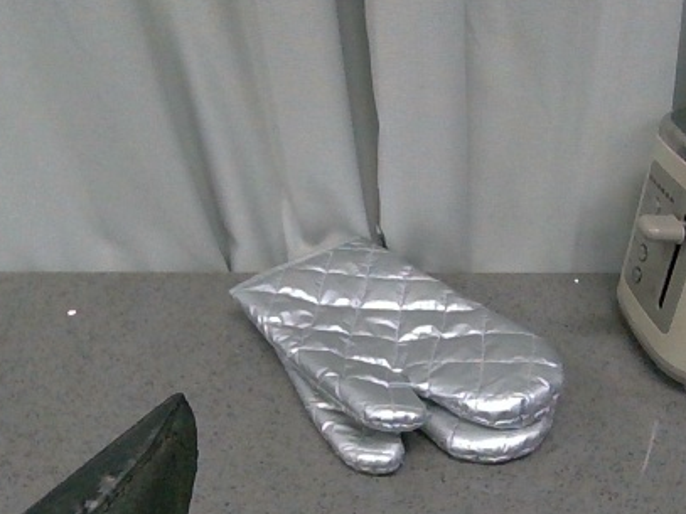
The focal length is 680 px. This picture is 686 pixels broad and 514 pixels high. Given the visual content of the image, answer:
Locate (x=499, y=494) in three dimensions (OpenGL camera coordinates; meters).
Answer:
(0.104, -0.157, -0.431)

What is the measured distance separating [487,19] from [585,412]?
0.325 m

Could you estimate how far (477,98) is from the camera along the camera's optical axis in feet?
1.914

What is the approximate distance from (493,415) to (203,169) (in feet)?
1.180

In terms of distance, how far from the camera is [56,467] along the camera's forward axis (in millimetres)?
470

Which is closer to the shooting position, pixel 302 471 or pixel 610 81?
pixel 302 471

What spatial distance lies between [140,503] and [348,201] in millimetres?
567

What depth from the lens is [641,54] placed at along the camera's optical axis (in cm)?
54.2

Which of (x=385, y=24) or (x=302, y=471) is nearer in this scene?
(x=302, y=471)

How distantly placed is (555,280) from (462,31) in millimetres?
261

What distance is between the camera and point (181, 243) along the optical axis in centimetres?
67.6

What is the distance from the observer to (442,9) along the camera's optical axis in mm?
530

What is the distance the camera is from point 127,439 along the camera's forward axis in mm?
87

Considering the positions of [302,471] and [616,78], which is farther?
[616,78]

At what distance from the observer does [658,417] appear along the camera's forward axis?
1.592 feet

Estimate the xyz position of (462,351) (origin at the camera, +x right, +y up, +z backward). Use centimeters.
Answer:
(9.0, -7.1, -49.9)

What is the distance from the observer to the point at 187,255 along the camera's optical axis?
2.239ft

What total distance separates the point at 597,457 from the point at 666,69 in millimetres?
325

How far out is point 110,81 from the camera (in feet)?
1.949

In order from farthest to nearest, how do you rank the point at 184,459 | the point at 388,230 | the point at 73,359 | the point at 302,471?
the point at 388,230, the point at 73,359, the point at 302,471, the point at 184,459

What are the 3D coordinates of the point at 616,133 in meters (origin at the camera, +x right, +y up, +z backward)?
(0.241, 0.109, -0.579)

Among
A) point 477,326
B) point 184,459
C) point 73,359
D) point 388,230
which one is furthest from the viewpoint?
point 388,230

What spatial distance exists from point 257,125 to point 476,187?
20.9 cm
